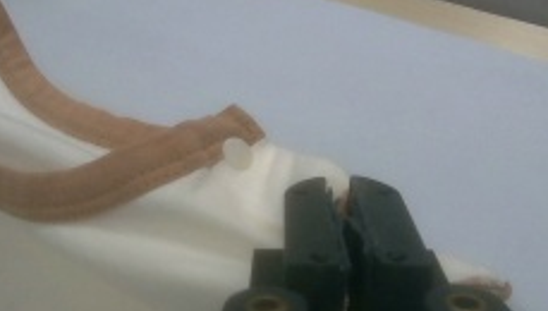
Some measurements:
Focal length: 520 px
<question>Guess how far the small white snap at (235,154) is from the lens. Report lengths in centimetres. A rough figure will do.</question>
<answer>13 cm</answer>
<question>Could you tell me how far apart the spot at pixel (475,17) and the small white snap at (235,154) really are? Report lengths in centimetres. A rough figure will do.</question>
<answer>36 cm</answer>
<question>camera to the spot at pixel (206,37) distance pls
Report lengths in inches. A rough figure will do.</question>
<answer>14 in</answer>
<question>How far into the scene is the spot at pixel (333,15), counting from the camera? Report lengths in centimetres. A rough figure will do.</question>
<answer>38 cm</answer>
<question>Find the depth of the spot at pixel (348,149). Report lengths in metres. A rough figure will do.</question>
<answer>0.26 m</answer>
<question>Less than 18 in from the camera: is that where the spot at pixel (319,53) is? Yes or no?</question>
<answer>yes</answer>
